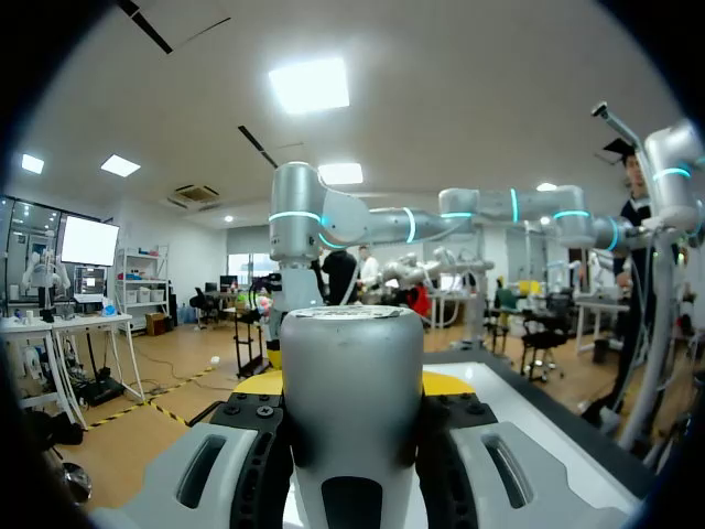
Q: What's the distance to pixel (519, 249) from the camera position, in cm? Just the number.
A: 420.7
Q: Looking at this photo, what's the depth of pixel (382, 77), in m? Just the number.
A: 1.398
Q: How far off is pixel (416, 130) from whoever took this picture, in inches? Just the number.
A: 85.2
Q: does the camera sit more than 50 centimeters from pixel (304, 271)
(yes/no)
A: no
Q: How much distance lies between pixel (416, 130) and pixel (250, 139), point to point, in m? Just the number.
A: 1.850
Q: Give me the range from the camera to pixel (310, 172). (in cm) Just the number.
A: 41.5
